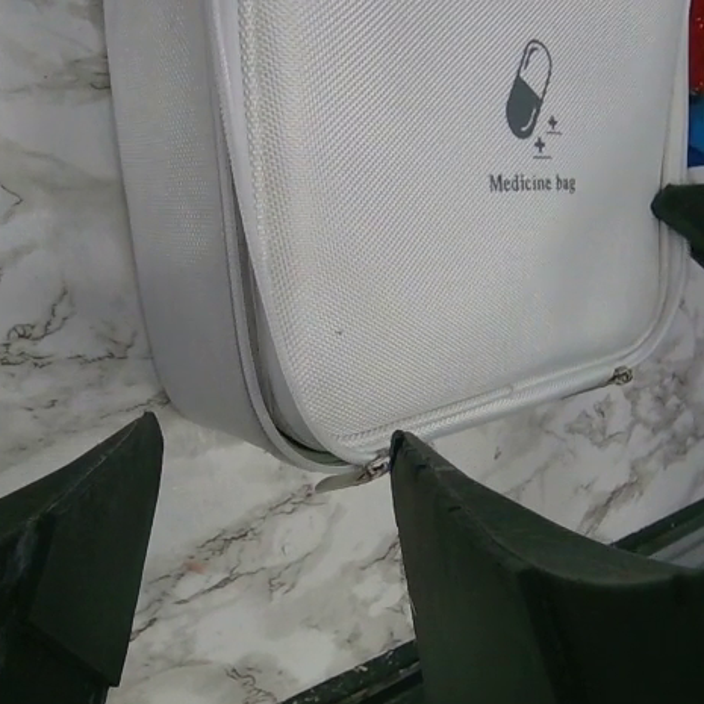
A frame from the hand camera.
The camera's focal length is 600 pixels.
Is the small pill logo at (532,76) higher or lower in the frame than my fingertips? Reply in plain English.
In the frame, the small pill logo at (532,76) appears higher than the fingertips.
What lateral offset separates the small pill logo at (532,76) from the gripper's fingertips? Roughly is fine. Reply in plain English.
Roughly 10cm to the right for the small pill logo at (532,76).
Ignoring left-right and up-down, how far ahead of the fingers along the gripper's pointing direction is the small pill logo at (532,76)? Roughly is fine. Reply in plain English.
About 15cm.
